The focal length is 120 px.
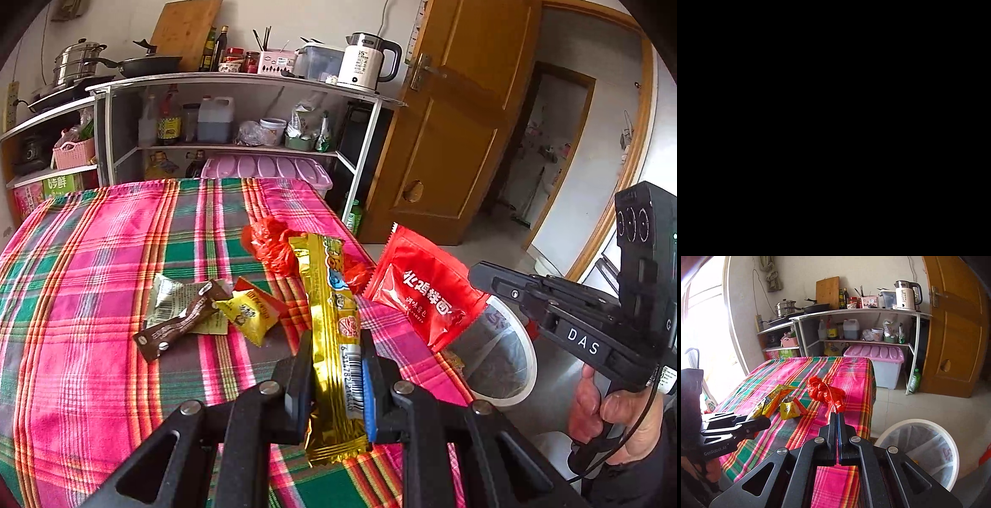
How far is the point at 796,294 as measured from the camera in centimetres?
117.4

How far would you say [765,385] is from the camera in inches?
16.14

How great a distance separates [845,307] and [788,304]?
63.6cm

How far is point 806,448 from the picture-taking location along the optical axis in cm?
6.9

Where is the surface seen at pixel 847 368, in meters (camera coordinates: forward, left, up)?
(0.420, -0.042, 0.062)

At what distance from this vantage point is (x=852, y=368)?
0.42 m

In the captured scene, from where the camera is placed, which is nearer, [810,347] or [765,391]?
[765,391]

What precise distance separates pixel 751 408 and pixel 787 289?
5.612 feet

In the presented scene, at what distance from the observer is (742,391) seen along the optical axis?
0.39 m

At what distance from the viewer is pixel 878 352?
1.01 m

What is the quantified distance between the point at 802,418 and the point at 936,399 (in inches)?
47.42

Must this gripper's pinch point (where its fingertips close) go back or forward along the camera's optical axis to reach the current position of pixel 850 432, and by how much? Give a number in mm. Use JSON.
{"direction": "back", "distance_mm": 40}

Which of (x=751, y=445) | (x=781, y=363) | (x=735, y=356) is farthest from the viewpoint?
(x=735, y=356)

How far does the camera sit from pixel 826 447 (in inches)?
2.96

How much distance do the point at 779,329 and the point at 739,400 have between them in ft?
3.94

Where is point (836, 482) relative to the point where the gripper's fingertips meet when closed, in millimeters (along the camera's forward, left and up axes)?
(11, -1, -111)

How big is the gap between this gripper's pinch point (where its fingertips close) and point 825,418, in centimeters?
13.1

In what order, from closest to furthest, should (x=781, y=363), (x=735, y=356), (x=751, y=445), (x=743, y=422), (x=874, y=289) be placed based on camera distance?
(x=743, y=422)
(x=751, y=445)
(x=781, y=363)
(x=874, y=289)
(x=735, y=356)

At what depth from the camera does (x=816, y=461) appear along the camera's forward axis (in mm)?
65

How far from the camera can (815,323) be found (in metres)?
1.20

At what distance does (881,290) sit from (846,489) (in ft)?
3.86

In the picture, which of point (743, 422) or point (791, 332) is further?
point (791, 332)

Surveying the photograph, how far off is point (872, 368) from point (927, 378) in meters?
0.79

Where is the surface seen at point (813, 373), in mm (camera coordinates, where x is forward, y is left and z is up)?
(428, 80, 48)

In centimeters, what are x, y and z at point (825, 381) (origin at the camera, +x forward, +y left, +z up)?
(36.7, 2.9, 1.5)

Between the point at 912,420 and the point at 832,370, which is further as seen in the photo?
the point at 832,370

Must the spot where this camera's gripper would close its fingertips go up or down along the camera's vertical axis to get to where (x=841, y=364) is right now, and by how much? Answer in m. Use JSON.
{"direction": "up", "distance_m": 0.120}
